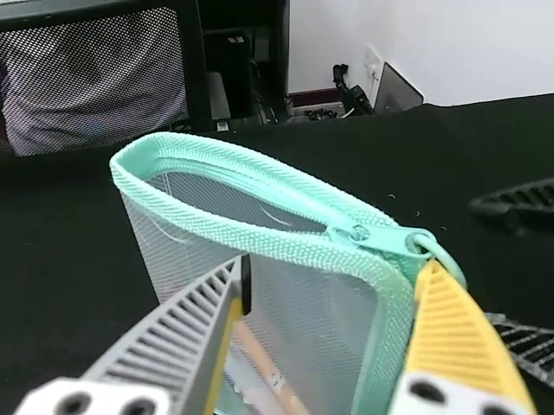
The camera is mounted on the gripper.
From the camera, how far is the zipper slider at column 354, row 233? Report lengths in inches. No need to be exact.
Estimated at 5 in.
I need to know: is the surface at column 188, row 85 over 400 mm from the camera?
Yes.
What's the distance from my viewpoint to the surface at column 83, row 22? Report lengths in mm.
585 mm or so.
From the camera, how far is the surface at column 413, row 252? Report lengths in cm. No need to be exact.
The depth is 11 cm.
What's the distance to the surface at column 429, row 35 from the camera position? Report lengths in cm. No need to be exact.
122 cm or so.
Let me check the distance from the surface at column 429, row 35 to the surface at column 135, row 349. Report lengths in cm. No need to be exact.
approx 137 cm
